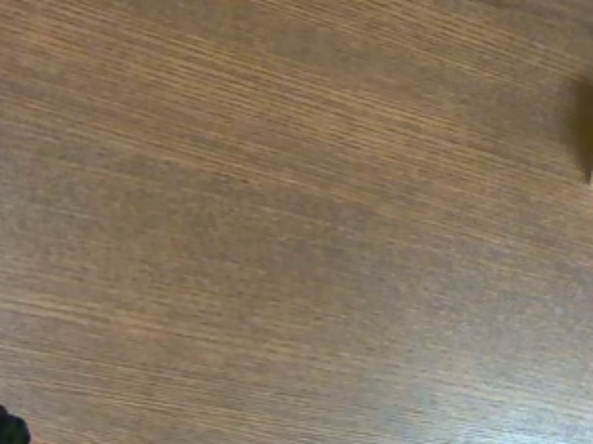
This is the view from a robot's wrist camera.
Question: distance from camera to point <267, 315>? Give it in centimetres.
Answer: ~25.7 centimetres

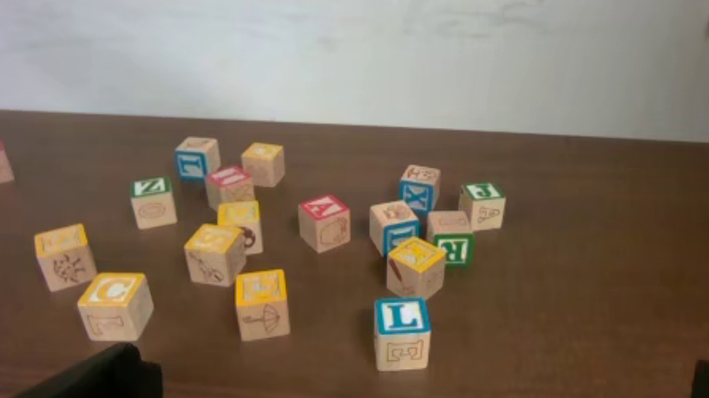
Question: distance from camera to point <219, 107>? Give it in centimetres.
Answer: ~64.9 centimetres

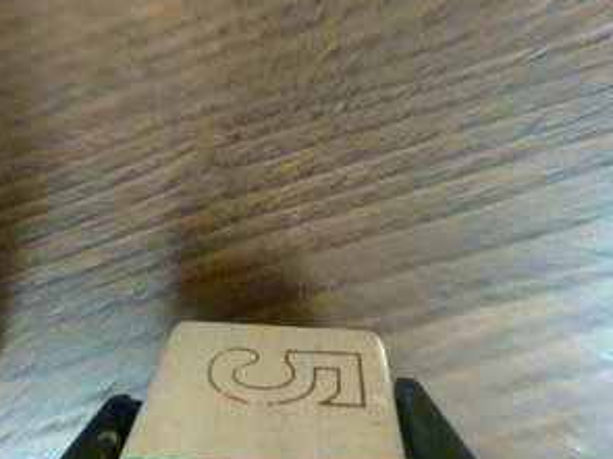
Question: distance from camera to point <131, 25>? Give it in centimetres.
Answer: ~9.8 centimetres

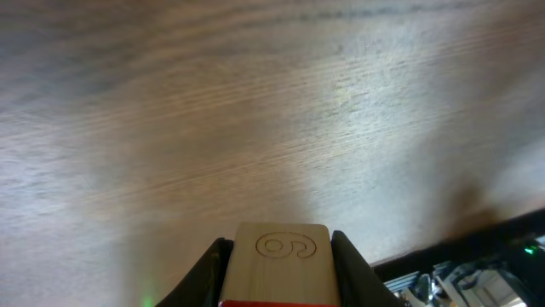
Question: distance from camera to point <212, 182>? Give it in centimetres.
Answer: ~15.9 centimetres

